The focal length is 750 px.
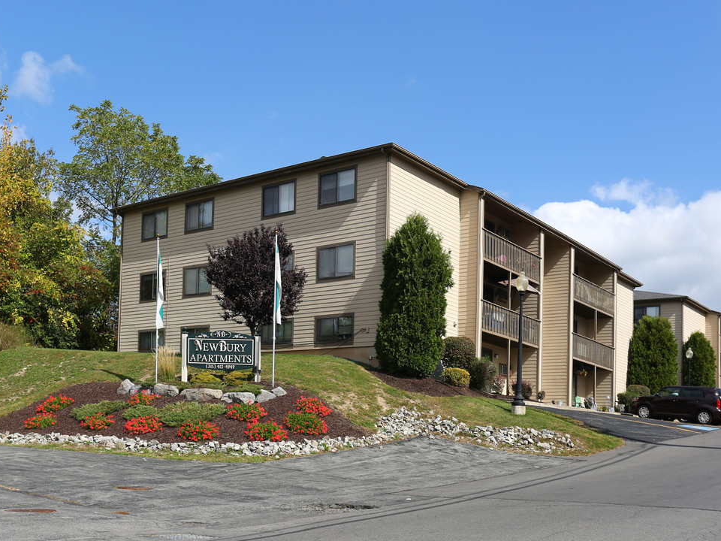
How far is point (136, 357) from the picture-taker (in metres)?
25.7

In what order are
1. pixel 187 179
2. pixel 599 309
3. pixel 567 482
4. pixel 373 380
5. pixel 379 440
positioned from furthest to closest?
pixel 187 179
pixel 599 309
pixel 373 380
pixel 379 440
pixel 567 482

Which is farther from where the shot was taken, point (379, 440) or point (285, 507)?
point (379, 440)

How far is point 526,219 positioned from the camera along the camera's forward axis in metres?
33.7

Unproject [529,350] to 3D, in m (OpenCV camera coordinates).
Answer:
(7.81, 3.69, 34.50)

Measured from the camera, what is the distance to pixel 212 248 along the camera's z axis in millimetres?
30351

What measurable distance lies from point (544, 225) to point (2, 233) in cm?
2473

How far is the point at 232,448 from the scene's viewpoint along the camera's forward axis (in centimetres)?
1586

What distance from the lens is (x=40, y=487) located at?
37.0ft

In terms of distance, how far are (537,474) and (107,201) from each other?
3881 cm

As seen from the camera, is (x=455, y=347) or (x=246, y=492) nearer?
(x=246, y=492)

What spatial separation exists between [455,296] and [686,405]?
9885mm

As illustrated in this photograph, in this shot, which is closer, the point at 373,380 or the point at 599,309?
the point at 373,380

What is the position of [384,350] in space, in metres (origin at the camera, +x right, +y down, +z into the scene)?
(0.81, 2.65, 24.71)

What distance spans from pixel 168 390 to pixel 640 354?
3253cm

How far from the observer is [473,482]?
533 inches

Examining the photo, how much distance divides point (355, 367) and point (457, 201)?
10351 mm

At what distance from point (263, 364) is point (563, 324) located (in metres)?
18.4

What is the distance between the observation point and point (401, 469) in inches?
584

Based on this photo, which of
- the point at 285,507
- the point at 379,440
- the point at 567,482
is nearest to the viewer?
the point at 285,507

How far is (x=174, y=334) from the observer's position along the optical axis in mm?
32466

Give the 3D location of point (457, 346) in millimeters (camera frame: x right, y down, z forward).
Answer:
(3548, 2803, 27498)

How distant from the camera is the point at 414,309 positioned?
80.9ft
